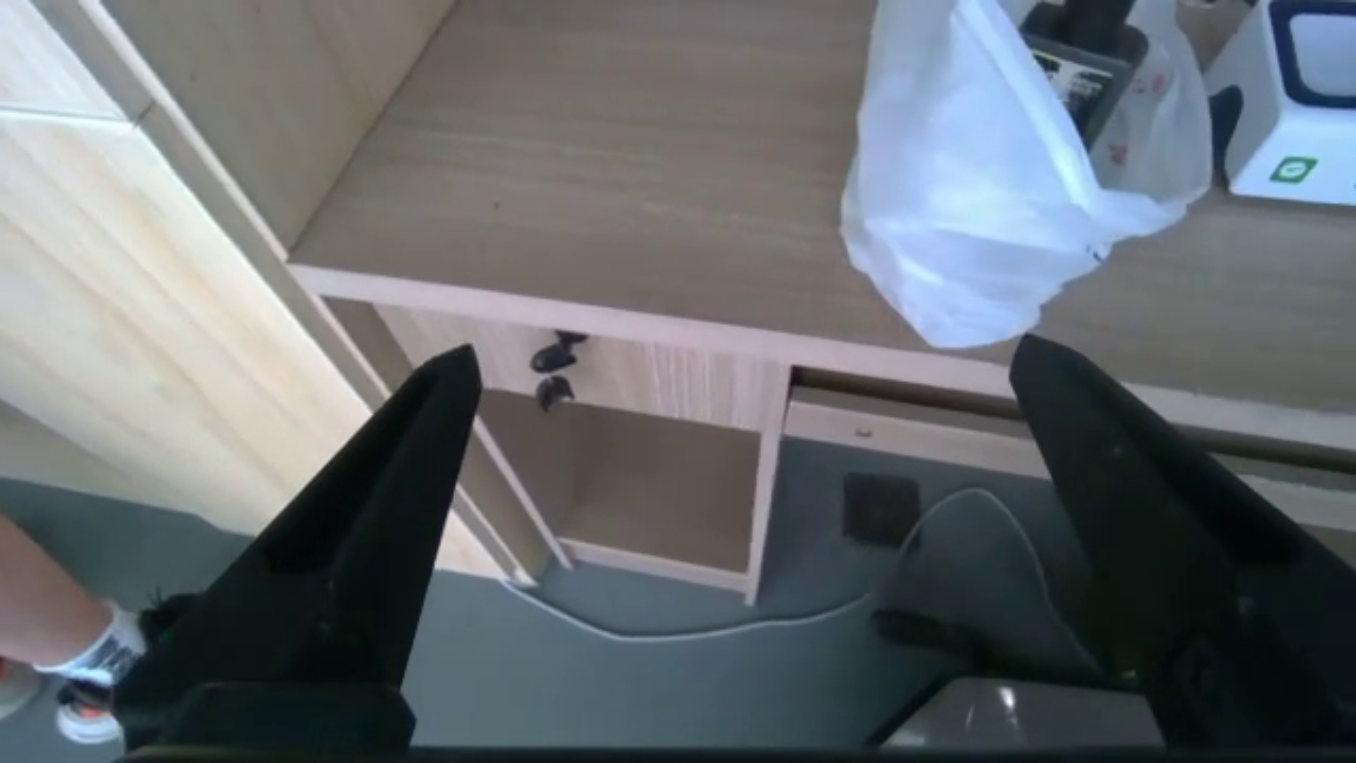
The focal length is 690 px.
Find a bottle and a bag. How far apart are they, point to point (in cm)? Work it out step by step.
Bottle: pixel (1090, 49), depth ≈ 34.8 cm
Bag: pixel (990, 210), depth ≈ 29.5 cm
Gap in the image plane ≈ 12.4 cm
Depth gap = 34.8 - 29.5 = 5.3 cm
Distance = √(gap in the image plane² + depth gap²) = √(12.4² + 5.3²) = 13.5 cm
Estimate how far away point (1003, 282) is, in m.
0.330
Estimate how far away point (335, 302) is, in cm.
47.5
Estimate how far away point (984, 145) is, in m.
0.294
